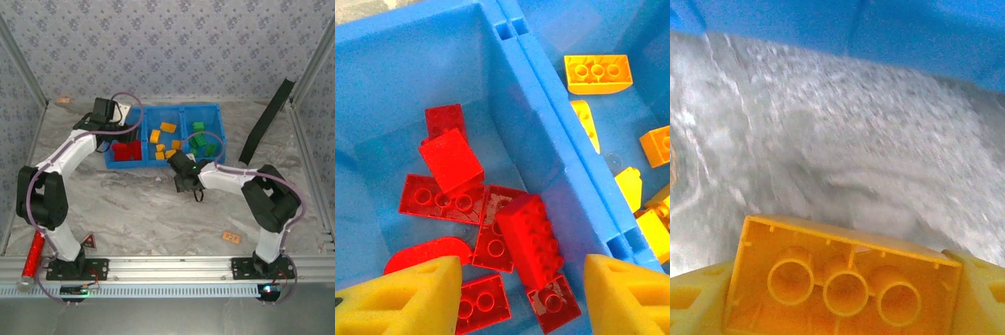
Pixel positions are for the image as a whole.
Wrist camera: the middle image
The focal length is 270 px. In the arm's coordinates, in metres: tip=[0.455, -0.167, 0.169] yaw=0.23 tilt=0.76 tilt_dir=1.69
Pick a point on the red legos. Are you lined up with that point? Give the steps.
Red legos: pixel (452, 164)
Going straight down, the gripper lands at: (506, 262)
Offset right in the picture: about -0.040 m
Offset up in the picture: about 0.066 m
Picture right, in the arm's axes = (cos(yaw), sin(yaw)) = (cos(0.23), sin(0.23)) = (0.974, 0.228)
Picture up, in the arm's axes = (-sin(yaw), cos(yaw)) = (-0.228, 0.974)
Move = offset right * picture right + offset up * picture up = -0.040 * (0.974, 0.228) + 0.066 * (-0.228, 0.974) = (-0.054, 0.055) m
Goal = tip + move = (0.455, -0.167) + (-0.054, 0.055) = (0.401, -0.112) m
Distance to move = sqrt((-0.054)^2 + 0.055^2) = 0.077 m
Lined up (within 0.02 m)? 0.077 >= 0.02, so no
